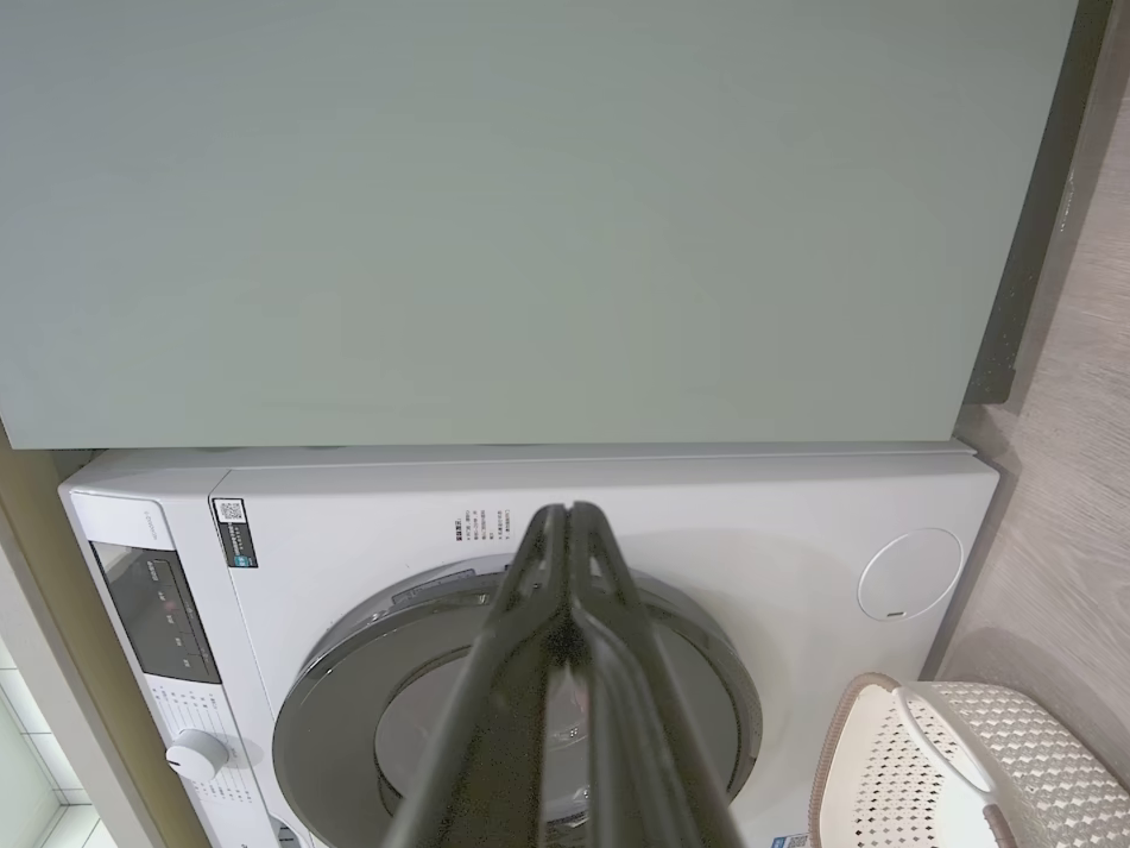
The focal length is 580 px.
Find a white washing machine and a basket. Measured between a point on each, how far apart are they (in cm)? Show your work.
White washing machine: pixel (298, 566), depth: about 51.1 cm
Basket: pixel (959, 777), depth: about 43.4 cm
Difference in the image plane: about 55.5 cm
Depth difference = 51.1 - 43.4 = 7.7 cm
Straight-line distance = sqrt(difference in the image plane^2 + depth difference^2) = sqrt(55.5^2 + 7.7^2) = 56.0 cm
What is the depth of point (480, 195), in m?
0.415
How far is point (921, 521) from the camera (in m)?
0.568
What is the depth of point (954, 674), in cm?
65.6
